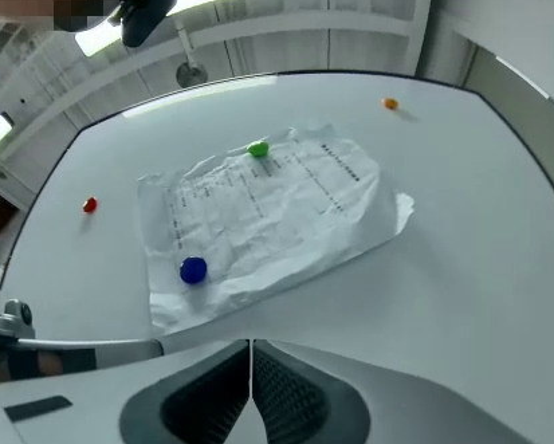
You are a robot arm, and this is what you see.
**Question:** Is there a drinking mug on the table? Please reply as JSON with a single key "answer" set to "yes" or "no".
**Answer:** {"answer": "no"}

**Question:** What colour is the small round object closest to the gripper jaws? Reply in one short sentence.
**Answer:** It is dark blue.

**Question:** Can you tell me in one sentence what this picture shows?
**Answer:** A gripper's dark jaws point toward a pale tabletop holding a wrinkled sheet with printing on it and a few small, brightly coloured objects.

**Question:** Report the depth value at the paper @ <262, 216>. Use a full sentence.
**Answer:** The distance between the lens and the paper @ <262, 216> is 22.2 centimeters.

